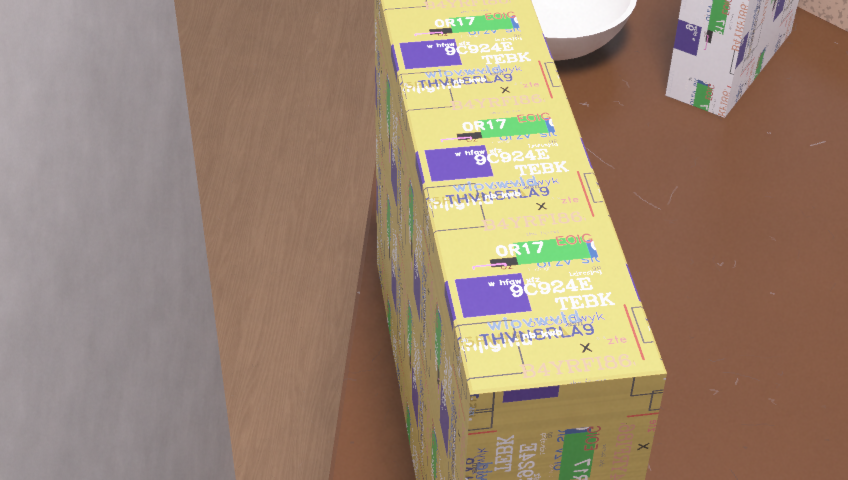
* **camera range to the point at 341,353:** 68.7 inches.
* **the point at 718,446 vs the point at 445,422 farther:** The point at 718,446.
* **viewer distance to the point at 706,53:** 27.8 inches.
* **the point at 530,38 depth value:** 19.7 inches.
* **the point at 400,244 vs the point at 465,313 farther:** The point at 400,244.
